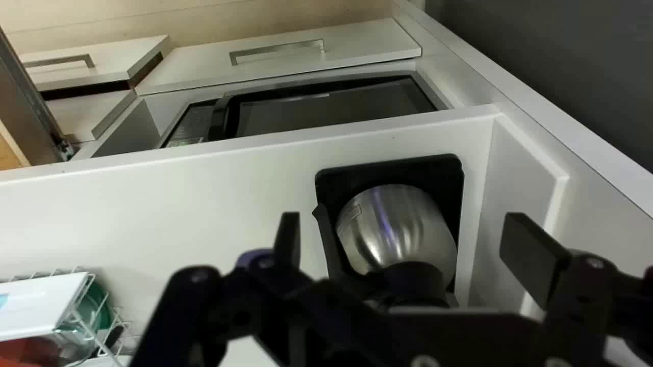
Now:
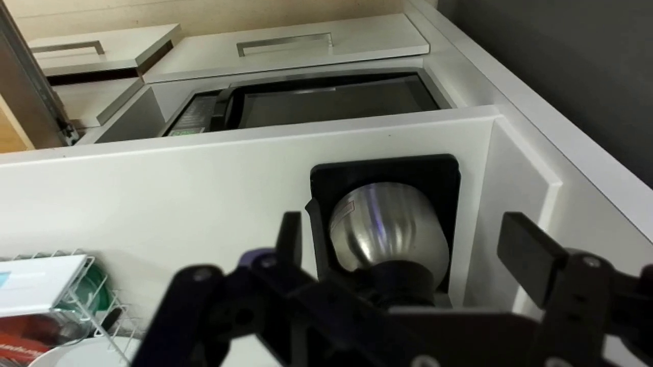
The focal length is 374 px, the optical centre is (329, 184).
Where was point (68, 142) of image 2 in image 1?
[64, 158]
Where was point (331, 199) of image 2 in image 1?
[336, 203]
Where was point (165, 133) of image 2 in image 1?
[163, 145]
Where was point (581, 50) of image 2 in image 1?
[576, 47]
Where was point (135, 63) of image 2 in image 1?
[127, 75]
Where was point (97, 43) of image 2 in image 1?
[86, 56]
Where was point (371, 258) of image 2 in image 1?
[381, 260]
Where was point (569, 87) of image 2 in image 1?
[565, 84]
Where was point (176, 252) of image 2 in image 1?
[179, 265]
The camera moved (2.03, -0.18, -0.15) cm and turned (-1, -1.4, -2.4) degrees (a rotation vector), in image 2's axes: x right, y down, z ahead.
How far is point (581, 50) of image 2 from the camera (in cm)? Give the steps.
In image 1: (576, 47)
Lens distortion: small
With the camera's turn undone = (576, 47) rotated by (1, 1.4, 2.4) degrees = (597, 48)
Disparity in x = 597 − 581 = 16 px
Pixels from centre = 597 − 329 = 268 px
Depth = (focal length × move right − pixels from centre × move ahead) ÷ disparity = (374 × 2.03 − 268 × (-0.15)) ÷ 16 = (759.22 − (-40.2)) ÷ 16 = 799.42 ÷ 16 = 50.0 cm
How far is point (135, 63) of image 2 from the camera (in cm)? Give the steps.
In image 1: (127, 75)
Lens distortion: small
With the camera's turn undone = (127, 75) rotated by (1, 1.4, 2.4) degrees = (142, 61)
Disparity in x = 142 − 135 = 7 px, too small to triangulate
Depth by eye ≈ 94.7 cm
